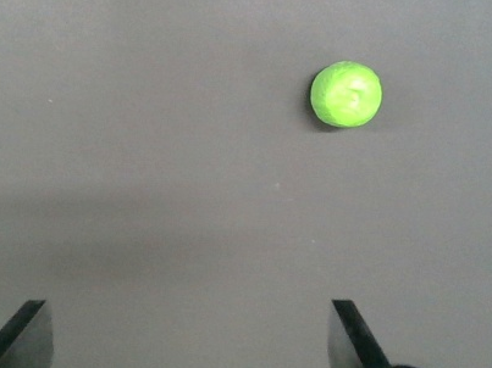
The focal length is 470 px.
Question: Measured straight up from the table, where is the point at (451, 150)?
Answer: Its height is 0.0 centimetres.

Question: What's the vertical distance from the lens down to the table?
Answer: The camera is at 56.0 centimetres.

